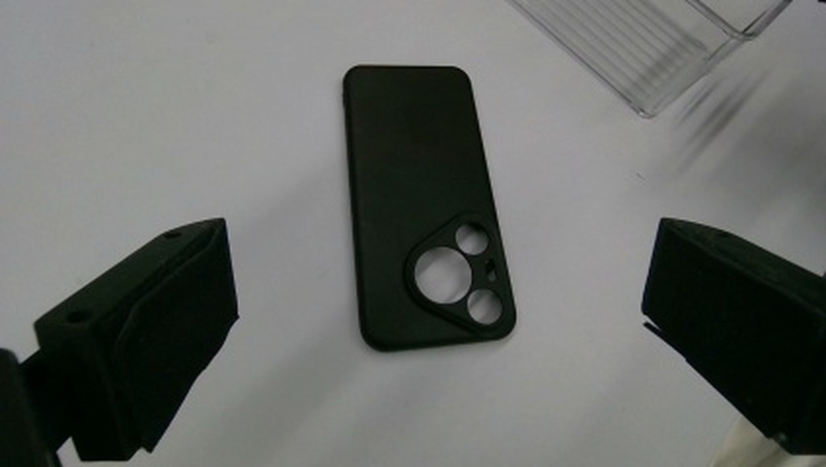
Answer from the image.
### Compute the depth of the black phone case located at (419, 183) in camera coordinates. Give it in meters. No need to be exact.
The depth is 0.23 meters.

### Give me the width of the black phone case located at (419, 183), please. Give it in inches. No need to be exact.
3 inches

